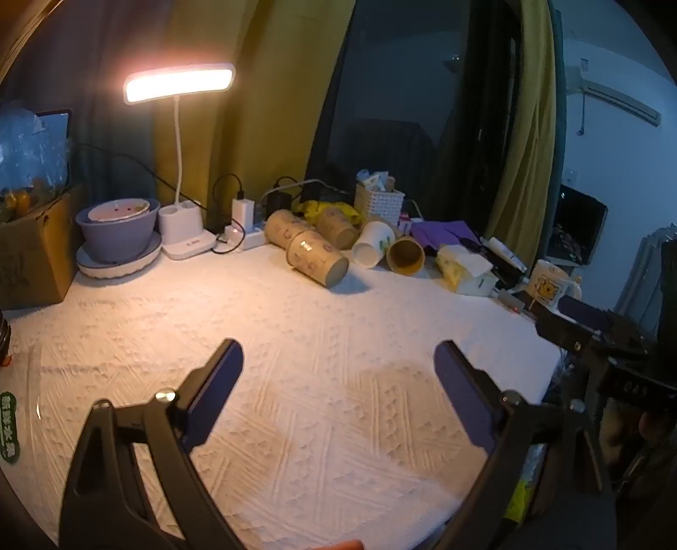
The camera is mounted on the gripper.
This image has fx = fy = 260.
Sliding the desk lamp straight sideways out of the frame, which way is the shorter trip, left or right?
left
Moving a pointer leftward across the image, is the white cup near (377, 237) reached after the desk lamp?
no
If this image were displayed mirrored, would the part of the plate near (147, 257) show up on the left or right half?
right
